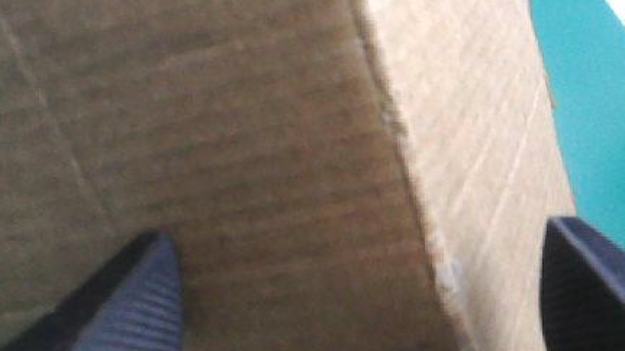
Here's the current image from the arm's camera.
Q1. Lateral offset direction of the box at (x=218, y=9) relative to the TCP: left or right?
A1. left

